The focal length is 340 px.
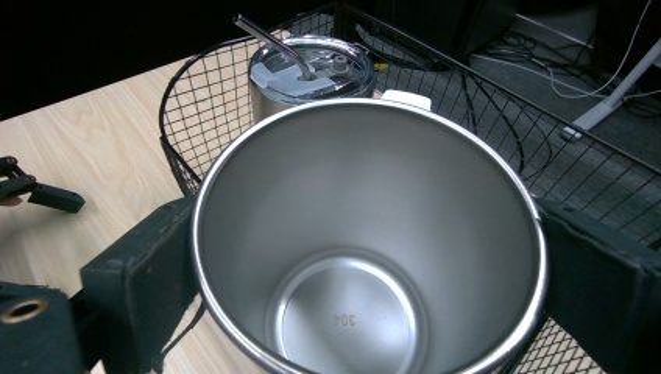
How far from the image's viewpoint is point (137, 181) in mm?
380

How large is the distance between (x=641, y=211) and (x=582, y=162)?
0.838 ft

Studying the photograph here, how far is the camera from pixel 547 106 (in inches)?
62.76

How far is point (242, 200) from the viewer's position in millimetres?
98

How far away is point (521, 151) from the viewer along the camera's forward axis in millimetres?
1368

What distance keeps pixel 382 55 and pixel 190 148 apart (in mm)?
1550

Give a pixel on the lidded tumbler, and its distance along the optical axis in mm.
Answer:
(311,63), 241 mm

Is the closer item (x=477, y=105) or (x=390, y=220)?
(x=390, y=220)

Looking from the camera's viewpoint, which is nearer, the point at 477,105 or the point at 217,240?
the point at 217,240

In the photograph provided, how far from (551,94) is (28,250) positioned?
6.535ft

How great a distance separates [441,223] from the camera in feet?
0.36

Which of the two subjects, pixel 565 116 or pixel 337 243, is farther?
pixel 565 116

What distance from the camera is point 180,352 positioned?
0.27m

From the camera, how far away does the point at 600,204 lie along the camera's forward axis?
1.23m

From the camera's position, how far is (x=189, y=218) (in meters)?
0.08

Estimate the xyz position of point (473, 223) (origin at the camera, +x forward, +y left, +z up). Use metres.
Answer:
(0.101, -0.043, -0.011)

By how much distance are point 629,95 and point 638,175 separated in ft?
1.65

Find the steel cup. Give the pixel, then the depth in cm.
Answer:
(367,250), 13.0 cm

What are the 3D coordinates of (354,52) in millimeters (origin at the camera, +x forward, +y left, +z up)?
(249, -18, 99)
